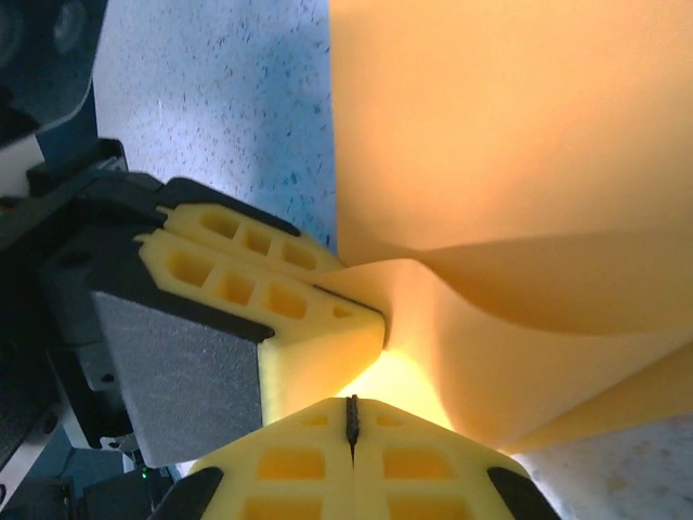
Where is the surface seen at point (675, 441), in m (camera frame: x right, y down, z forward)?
(0.051, 0.028, 0.066)

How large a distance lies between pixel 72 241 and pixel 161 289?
0.027m

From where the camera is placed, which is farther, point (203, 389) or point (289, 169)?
point (289, 169)

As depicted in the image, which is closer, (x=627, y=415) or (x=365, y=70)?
(x=627, y=415)

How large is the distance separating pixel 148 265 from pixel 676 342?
0.315 feet

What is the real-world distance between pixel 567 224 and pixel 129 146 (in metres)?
0.413

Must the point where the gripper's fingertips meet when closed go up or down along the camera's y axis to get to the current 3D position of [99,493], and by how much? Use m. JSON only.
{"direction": "down", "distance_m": 0.171}

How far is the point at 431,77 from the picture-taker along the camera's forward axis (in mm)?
97

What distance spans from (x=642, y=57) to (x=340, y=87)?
0.078 m

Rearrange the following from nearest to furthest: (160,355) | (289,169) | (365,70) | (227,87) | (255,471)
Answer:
(255,471)
(160,355)
(365,70)
(289,169)
(227,87)

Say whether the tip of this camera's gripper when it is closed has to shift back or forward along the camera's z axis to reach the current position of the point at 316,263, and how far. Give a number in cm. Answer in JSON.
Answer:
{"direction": "forward", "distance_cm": 2.7}

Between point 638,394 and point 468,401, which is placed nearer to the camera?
point 638,394

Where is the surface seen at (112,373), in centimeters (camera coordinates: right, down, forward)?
(-5.6, 2.6, 9.9)

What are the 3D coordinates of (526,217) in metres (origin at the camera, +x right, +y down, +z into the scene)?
(0.035, -0.009, 0.082)

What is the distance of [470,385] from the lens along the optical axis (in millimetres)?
93

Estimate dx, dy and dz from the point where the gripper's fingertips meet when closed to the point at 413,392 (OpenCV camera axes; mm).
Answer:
(16, -1, 17)

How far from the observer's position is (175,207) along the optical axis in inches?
4.34

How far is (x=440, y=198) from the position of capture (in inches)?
3.89

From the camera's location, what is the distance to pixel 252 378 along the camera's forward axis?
91 millimetres

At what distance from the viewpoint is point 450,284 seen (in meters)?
0.099

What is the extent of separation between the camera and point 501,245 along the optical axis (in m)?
0.087

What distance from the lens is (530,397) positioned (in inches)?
3.23

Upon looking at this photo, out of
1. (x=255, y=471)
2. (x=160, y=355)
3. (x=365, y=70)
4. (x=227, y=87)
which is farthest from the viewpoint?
(x=227, y=87)

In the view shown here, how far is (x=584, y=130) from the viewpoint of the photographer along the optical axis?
72mm

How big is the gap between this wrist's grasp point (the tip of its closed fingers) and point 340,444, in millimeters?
25

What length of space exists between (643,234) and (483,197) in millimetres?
31
